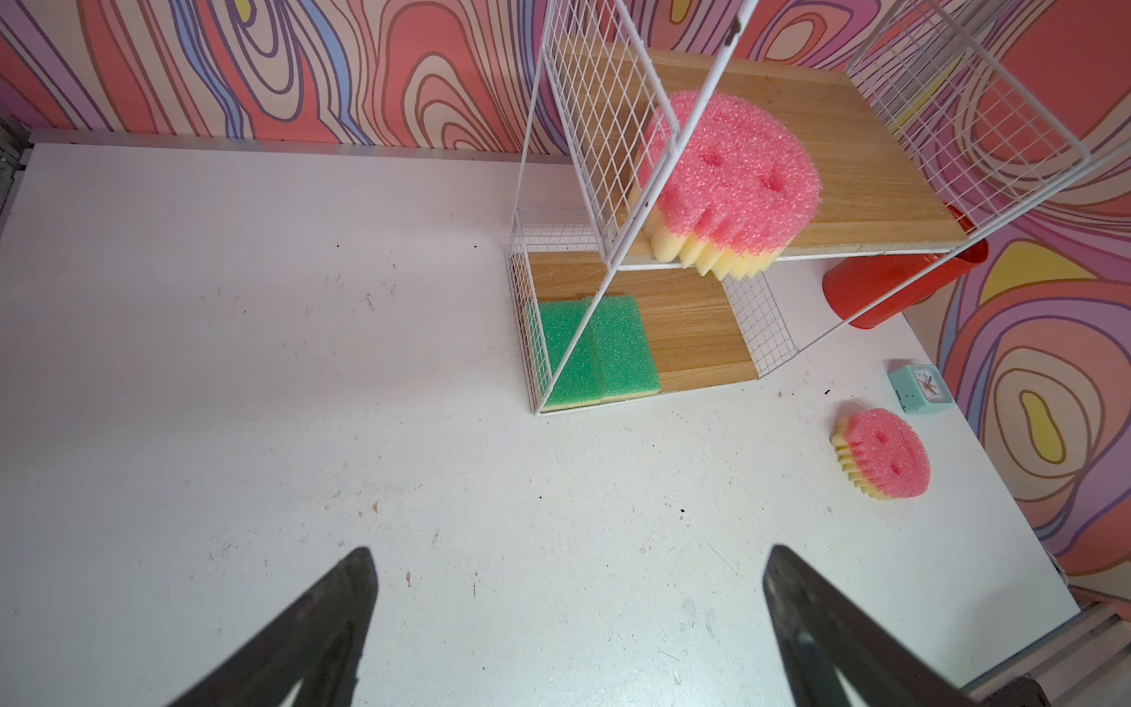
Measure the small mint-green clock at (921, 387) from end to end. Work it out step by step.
Physical size ≈ 6.7 cm
Edge pixels: (899, 398), (942, 378)
Apparent size = √((942 - 899)² + (398 - 378)²) = 47 px
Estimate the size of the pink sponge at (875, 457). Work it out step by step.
Physical size ≈ 10.1 cm
Edge pixels: (845, 471), (919, 439)
Apparent size = √((919 - 845)² + (471 - 439)²) = 81 px
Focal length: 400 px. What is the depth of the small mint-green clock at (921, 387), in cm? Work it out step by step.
Distance from the camera = focal length · physical size / apparent size = 400 · 6.7 / 47 = 57.0 cm
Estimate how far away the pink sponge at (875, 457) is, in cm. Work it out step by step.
Distance from the camera = focal length · physical size / apparent size = 400 · 10.1 / 81 = 49.9 cm
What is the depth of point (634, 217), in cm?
18.6
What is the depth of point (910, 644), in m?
0.416
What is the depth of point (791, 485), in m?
0.462
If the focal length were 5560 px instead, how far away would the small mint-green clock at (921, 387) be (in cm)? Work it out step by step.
Distance from the camera = focal length · physical size / apparent size = 5560 · 6.7 / 47 = 792.6 cm
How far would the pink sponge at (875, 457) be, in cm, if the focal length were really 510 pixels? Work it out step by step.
Distance from the camera = focal length · physical size / apparent size = 510 · 10.1 / 81 = 63.6 cm
